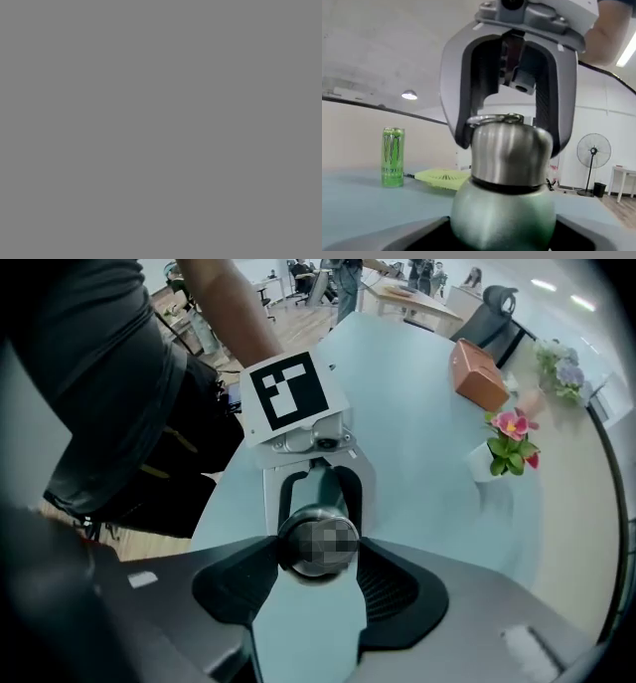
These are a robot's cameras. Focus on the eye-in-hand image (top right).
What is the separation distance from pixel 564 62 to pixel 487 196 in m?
0.108

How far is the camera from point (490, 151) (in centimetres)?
7.4

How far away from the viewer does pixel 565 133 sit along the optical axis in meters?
0.063

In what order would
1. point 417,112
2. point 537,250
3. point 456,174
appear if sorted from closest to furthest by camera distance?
point 537,250
point 456,174
point 417,112

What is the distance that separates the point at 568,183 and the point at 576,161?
55.8 cm

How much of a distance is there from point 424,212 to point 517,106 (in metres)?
4.471

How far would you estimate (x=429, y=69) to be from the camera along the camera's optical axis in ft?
15.451

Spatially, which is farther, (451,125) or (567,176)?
(567,176)

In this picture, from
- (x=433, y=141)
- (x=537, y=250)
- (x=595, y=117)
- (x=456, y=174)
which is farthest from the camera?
(x=595, y=117)

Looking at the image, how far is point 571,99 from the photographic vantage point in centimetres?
6.7

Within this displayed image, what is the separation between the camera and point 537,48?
8.5cm

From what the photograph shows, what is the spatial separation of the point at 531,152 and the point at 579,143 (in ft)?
10.415

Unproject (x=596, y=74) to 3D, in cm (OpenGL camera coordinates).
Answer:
(307.7, 161.0, -252.3)

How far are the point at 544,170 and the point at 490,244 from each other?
2.47 inches

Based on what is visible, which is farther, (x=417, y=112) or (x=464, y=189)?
(x=417, y=112)

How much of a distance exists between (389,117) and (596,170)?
11.682 feet

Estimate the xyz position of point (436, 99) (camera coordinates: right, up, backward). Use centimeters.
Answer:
(-177.9, 110.9, -530.0)

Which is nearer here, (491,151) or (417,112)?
(491,151)

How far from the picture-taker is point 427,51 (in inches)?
153.34

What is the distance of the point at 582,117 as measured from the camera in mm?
2446

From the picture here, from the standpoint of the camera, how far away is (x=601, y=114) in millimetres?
2190

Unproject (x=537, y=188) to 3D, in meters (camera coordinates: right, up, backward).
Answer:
(0.040, -0.041, -0.071)

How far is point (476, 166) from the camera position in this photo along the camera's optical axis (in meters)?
0.082
